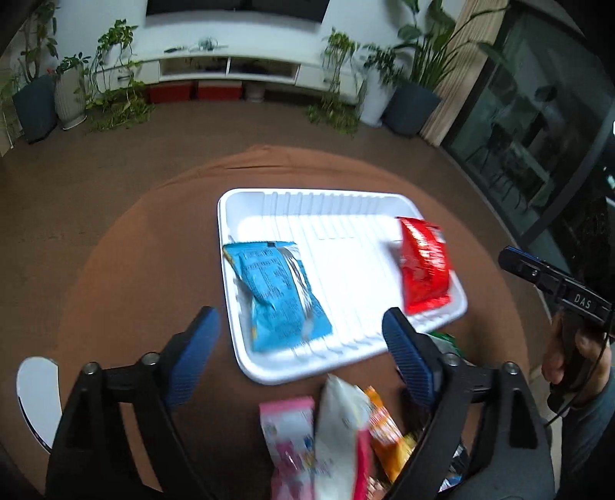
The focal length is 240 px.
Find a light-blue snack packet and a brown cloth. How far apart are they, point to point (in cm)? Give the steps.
Light-blue snack packet: pixel (276, 292), depth ≈ 21.6 cm
Brown cloth: pixel (127, 269), depth ≈ 22.9 cm
Difference in the image plane ≈ 18.5 cm
Depth difference = 22.9 - 21.6 = 1.3 cm
Straight-line distance = √(difference in the image plane² + depth difference²) = √(18.5² + 1.3²) = 18.5 cm
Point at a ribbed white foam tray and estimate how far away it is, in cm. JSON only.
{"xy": [338, 204], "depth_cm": 35.2}
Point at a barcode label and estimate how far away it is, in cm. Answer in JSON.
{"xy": [423, 265], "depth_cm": 29.4}
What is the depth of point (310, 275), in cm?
29.2
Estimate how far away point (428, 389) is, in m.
0.061
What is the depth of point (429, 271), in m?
0.288
